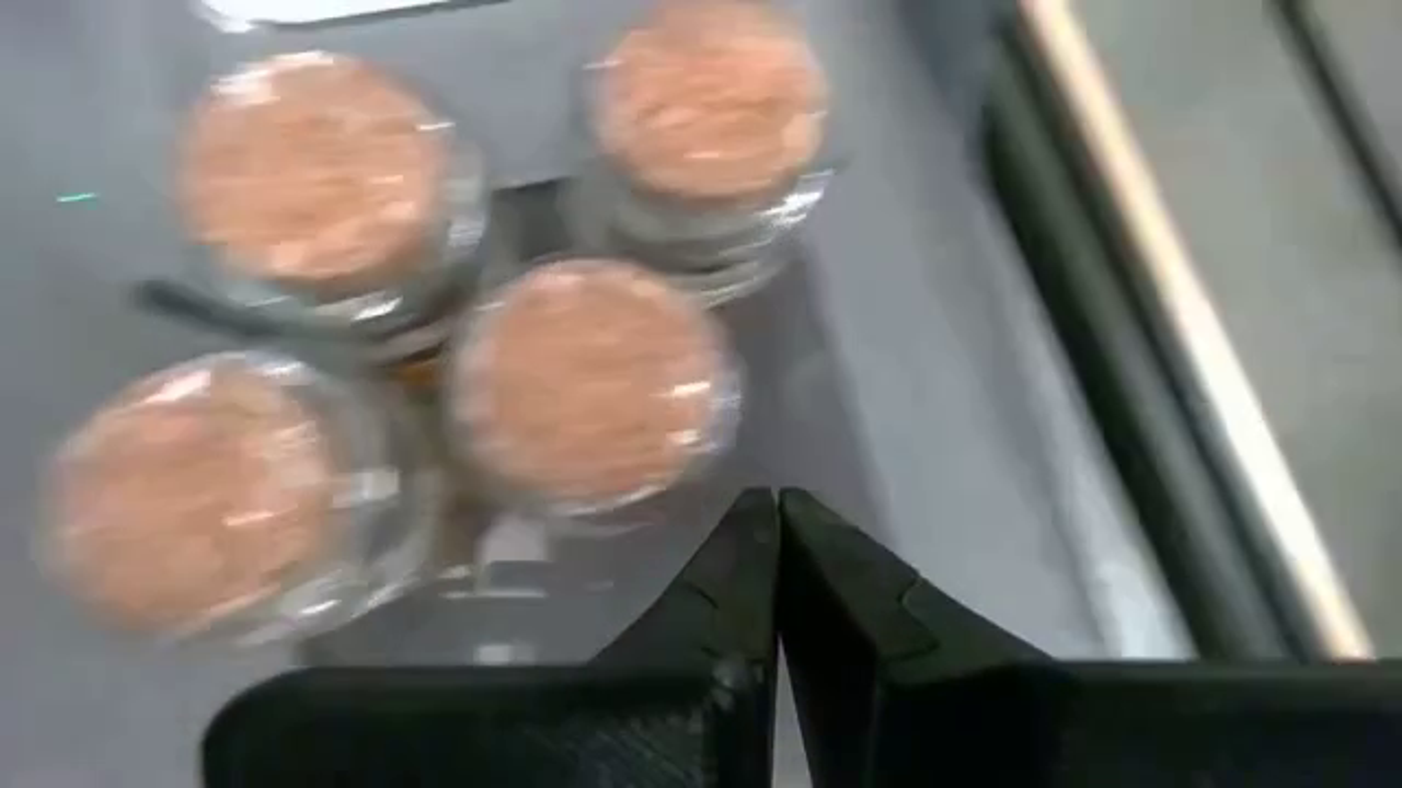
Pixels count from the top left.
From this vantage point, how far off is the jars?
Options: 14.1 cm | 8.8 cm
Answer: 8.8 cm
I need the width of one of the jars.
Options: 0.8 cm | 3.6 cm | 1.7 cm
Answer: 3.6 cm
